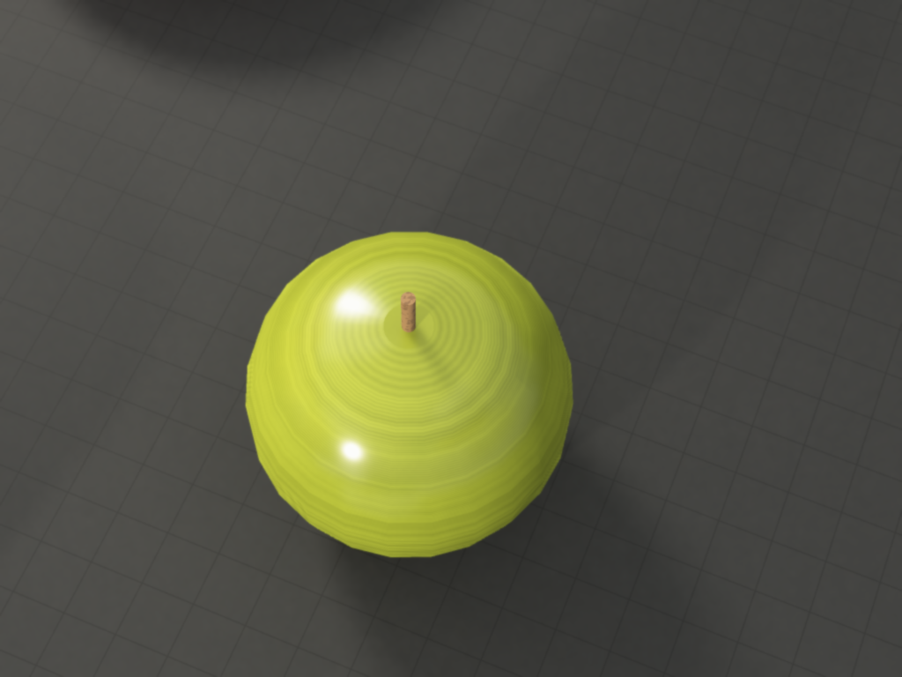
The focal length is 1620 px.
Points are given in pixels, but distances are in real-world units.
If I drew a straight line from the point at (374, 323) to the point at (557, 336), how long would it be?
About 0.037 m.
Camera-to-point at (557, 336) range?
About 0.297 m.
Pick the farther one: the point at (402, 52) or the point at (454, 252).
The point at (402, 52).
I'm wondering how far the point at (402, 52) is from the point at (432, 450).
About 0.130 m.
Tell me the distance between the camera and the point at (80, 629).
About 0.313 m.
